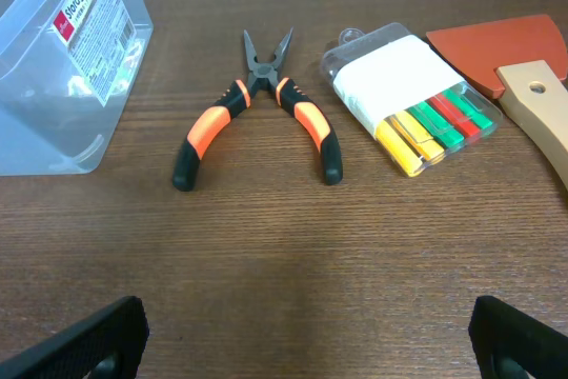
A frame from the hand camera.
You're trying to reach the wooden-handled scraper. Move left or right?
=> right
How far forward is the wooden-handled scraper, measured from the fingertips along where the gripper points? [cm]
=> 15.4 cm
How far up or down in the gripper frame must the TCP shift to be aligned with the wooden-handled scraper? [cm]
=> 2.8 cm up
